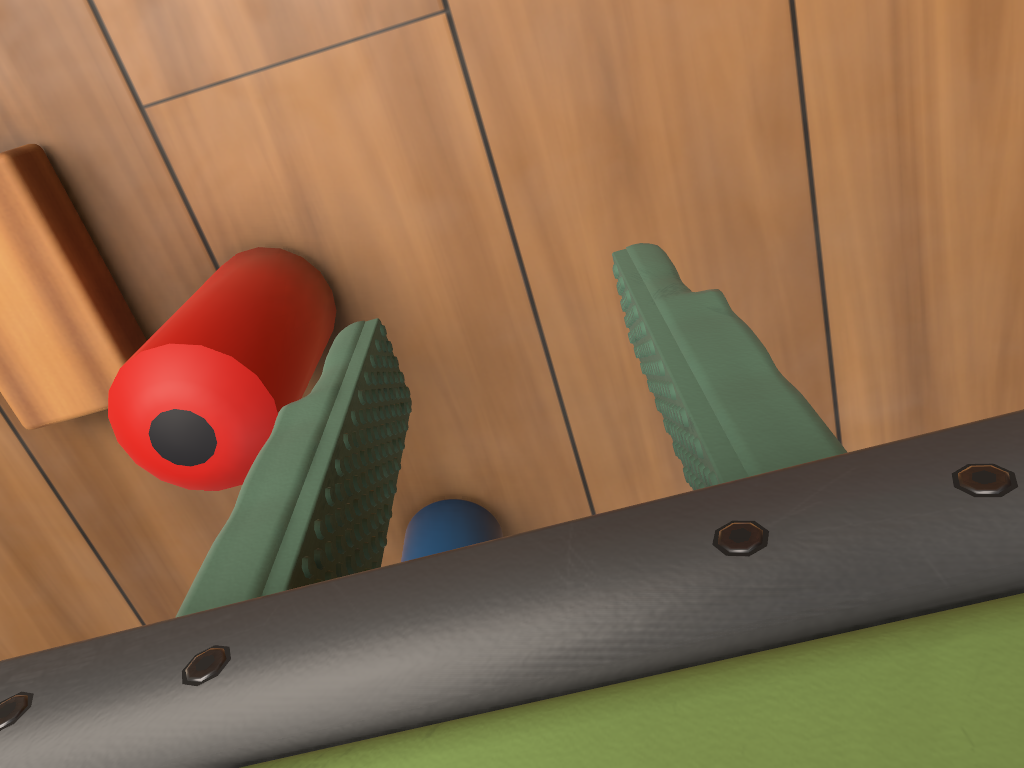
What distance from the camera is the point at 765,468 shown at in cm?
9.1

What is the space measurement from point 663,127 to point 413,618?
12.54 inches

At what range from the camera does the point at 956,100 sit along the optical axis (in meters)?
0.35

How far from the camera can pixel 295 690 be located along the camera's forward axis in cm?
6.7

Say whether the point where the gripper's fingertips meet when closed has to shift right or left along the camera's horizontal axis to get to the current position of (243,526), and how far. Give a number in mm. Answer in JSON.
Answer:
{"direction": "left", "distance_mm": 38}

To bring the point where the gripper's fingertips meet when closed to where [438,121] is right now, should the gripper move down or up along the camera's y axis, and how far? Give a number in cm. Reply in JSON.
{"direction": "up", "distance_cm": 10.3}

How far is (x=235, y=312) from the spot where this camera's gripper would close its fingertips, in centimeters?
14.8

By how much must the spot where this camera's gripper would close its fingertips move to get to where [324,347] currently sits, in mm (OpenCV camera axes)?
(-86, -4, 174)

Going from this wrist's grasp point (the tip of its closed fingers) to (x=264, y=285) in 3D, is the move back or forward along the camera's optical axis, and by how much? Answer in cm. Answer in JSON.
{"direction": "forward", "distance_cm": 13.6}

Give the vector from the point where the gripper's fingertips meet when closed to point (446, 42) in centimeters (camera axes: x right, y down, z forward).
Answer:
(-2.7, -13.2, 14.5)

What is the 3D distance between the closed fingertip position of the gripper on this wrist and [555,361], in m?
0.21

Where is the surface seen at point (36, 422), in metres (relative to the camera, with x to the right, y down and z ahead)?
(-0.228, 0.018, 0.373)

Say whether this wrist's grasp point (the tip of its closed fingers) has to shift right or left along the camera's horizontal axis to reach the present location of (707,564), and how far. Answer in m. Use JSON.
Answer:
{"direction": "right", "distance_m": 0.018}

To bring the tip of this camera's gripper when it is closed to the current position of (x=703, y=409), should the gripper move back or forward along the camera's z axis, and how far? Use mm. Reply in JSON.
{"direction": "back", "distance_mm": 77}

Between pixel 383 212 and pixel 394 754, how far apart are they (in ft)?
1.07

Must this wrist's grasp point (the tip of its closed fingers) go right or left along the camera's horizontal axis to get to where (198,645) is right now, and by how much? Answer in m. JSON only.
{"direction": "left", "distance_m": 0.029}

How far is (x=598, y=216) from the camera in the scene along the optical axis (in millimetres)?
365

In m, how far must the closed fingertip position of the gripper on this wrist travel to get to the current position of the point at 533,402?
0.23

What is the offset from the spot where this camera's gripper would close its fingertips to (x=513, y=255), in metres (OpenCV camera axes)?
(0.002, -0.049, 0.187)

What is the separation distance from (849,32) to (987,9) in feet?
0.19
